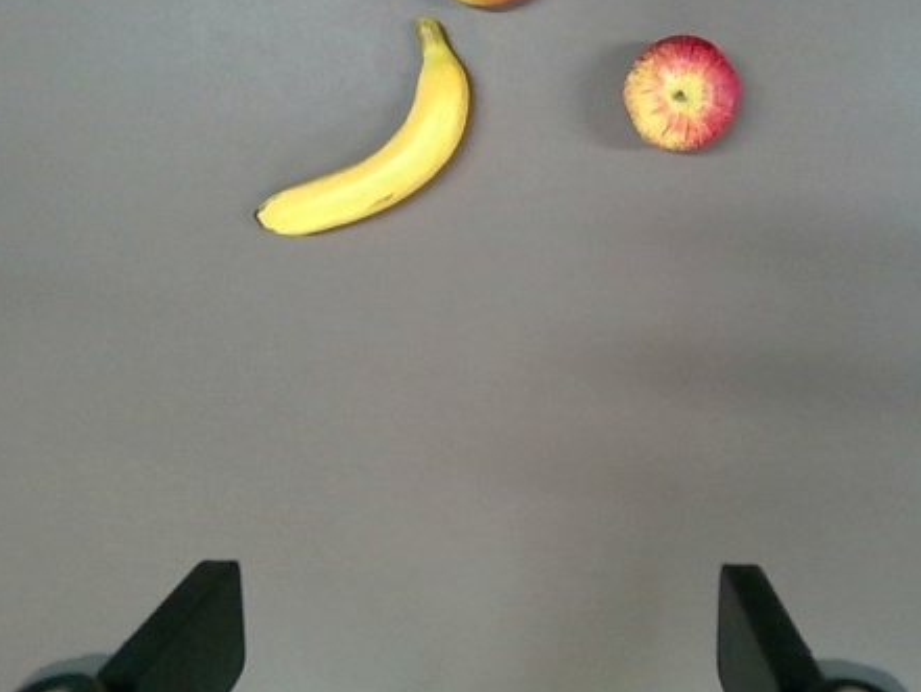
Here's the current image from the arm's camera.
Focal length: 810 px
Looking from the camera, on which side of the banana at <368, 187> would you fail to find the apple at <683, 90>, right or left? Left
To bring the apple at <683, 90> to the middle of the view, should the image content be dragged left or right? Left
